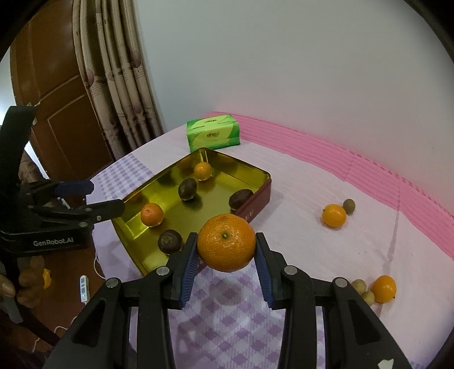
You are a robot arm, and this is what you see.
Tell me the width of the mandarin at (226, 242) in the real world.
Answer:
It measures about 3.7 cm.
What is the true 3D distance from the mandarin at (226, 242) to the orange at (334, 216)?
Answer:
Around 20.4 cm, point to point.
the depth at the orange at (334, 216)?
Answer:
About 22.2 cm from the camera.
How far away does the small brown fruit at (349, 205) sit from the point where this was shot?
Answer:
23.9 cm from the camera.
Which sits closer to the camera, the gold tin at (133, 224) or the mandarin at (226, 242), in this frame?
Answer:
The mandarin is nearer the lens.
